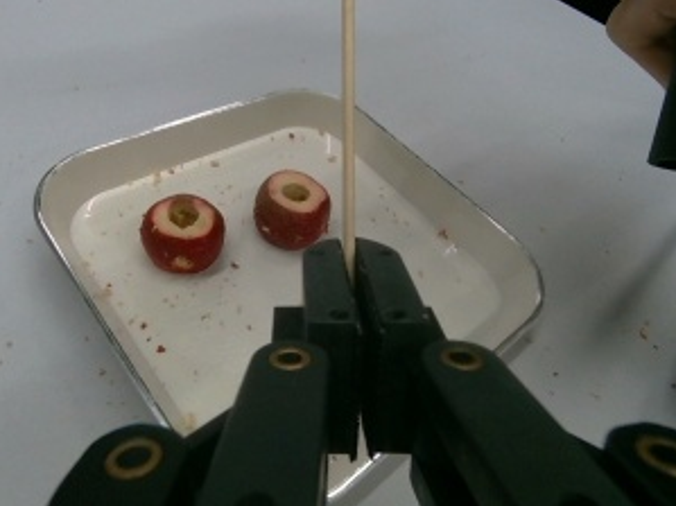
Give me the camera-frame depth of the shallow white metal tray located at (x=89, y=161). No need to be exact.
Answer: About 0.18 meters from the camera.
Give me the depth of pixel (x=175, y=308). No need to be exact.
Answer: About 0.16 meters from the camera.
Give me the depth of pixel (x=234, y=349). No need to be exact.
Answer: About 0.16 meters from the camera.
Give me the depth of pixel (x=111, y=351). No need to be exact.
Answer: About 0.15 meters from the camera.
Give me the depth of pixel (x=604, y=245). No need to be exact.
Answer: About 0.25 meters from the camera.
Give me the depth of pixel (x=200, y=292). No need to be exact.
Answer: About 0.17 meters from the camera.
